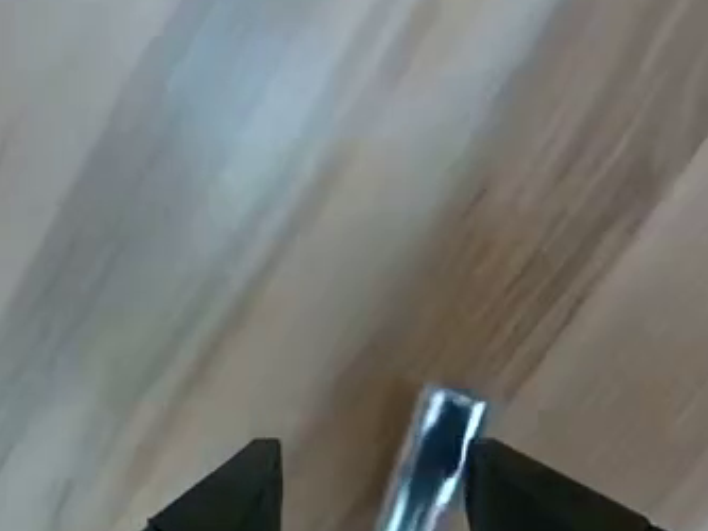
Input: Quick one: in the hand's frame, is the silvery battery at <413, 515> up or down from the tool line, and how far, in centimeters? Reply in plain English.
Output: Move 1.3 cm down.
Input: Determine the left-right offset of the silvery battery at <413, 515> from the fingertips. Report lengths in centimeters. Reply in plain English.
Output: Probably 0.9 cm right.
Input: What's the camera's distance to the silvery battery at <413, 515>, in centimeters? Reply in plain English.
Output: 12.3 cm from the camera.
